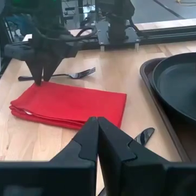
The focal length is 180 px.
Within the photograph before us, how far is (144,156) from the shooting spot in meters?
0.064

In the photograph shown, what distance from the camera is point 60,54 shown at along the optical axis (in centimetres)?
37.9

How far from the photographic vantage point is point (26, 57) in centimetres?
32.4

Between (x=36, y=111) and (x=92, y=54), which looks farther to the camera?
(x=92, y=54)

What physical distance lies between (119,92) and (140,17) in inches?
127.69

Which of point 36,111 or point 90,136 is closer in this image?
point 90,136

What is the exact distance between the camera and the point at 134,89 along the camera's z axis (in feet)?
1.344

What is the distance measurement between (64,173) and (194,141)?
0.313 meters

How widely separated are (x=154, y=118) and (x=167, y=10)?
367.9 centimetres

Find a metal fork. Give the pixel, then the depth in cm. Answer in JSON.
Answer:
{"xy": [63, 76], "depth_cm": 45.9}

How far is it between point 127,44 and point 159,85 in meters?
0.223

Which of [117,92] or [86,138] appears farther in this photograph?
[117,92]

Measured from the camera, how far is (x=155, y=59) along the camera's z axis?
0.458 m

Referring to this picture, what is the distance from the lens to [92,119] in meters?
0.099

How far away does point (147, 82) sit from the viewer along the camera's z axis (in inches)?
15.43

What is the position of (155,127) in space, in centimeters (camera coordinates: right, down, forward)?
(10.1, 5.2, 32.7)

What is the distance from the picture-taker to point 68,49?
36.9 centimetres

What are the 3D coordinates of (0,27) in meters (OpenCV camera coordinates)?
(-0.283, -0.206, 0.489)
